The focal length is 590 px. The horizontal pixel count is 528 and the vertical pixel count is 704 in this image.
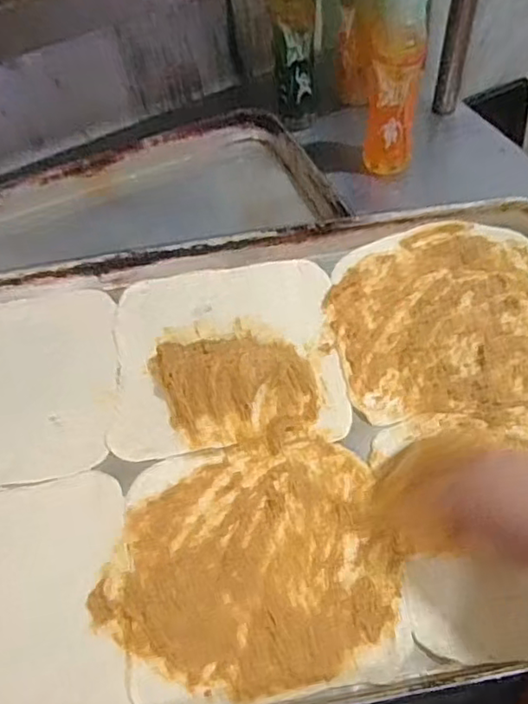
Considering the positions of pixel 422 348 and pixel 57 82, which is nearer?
pixel 422 348

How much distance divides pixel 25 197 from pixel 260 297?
30.3 cm

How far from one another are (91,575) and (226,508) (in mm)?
105

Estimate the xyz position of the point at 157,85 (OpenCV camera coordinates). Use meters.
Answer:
(-0.168, -0.411, 1.117)

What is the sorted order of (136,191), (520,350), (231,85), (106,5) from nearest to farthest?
(520,350) < (136,191) < (106,5) < (231,85)

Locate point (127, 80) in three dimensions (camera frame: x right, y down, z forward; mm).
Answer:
(-211, -407, 1095)

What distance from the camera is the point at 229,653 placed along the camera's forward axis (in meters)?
0.353

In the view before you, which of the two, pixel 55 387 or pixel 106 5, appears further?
pixel 106 5

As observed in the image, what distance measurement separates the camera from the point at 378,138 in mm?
919

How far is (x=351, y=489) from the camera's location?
419 millimetres

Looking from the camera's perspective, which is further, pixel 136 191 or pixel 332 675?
pixel 136 191

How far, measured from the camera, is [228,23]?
1099 millimetres

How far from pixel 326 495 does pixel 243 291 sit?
21.4cm

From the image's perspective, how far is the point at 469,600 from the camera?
14.06 inches

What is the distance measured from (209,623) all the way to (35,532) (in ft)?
0.488

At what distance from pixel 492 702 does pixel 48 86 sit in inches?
54.23

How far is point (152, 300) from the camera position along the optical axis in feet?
1.825

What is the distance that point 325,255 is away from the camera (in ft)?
1.871

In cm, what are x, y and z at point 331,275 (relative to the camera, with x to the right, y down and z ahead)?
(6.3, -6.0, 55.7)

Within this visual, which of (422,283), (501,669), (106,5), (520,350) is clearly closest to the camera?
(501,669)

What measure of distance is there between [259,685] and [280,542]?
0.099m

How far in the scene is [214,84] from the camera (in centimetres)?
115.0

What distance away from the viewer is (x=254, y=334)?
1.725ft
